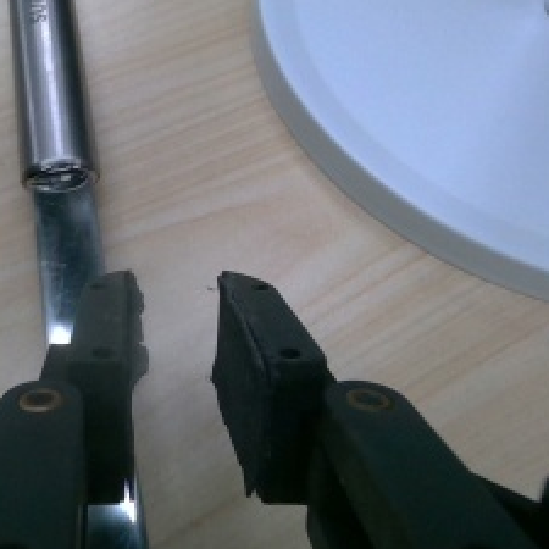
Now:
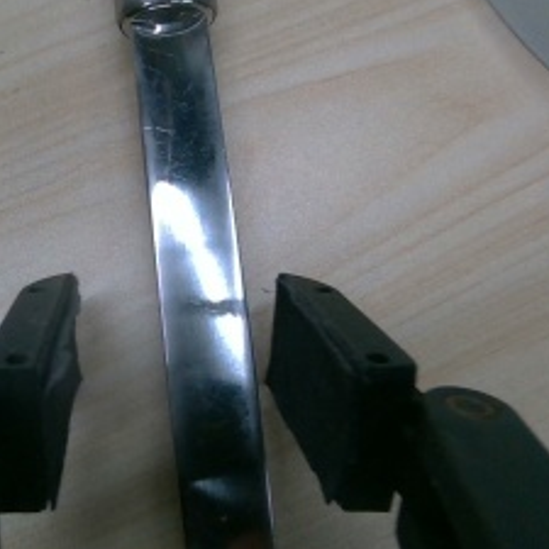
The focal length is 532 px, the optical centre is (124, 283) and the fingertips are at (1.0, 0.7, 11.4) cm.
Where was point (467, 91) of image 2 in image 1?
[303, 225]
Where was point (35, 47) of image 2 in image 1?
out of view
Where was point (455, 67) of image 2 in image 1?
[292, 207]
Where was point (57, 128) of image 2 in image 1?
out of view
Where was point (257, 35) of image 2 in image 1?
[138, 188]
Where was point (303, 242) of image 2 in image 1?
[186, 349]
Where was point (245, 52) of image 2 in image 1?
[128, 201]
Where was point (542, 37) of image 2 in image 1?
[351, 184]
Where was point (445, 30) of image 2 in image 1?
[282, 181]
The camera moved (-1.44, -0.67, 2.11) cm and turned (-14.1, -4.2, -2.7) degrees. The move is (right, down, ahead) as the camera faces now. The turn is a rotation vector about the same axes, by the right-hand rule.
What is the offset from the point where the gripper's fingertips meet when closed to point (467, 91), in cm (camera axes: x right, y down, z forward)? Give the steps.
Match in image 1: (303, 225)
Lens distortion: small
Corrected for the turn = (303, 225) rotated by (14.1, 4.2, 2.7) degrees = (366, 93)
Shift in x = 366 - 467 = -101 px
Pixels from centre = 366 - 124 = 242 px
Depth = (focal length × move right - pixels from centre × move ahead) / shift = (532 × (-1.44) - 242 × 2.11) / (-101) = (-766.08 - 510.62) / (-101) = -1276.7 / (-101) = 12.6 cm
Right of the camera = (x - centre x) × depth / focal length = (467 - 124) × 12.6 / 532 = 8.1 cm
Down from the camera = (y - centre y) × depth / focal length = (91 - 283) × 12.6 / 532 = -4.5 cm
From the fingertips = (right, down, depth) - fingertips = (8.1, -4.5, 12.6) - (1.0, 0.7, 11.4) = (7.1, -5.2, 1.2) cm
Between the fingers? no
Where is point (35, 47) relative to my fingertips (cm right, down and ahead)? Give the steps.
Match in image 1: out of view, so can't triangulate
Depth ≈ 13.0 cm
Right of the camera = (x - centre x) × depth / focal length = (35 - 124) × 13.0 / 532 = -2.2 cm
Down from the camera = (y - centre y) × depth / focal length = (47 - 283) × 13.0 / 532 = -5.8 cm
From the fingertips = (right, down, depth) - fingertips = (-2.2, -5.8, 13.0) - (1.0, 0.7, 11.4) = (-3.2, -6.5, 1.6) cm
Between the fingers? no
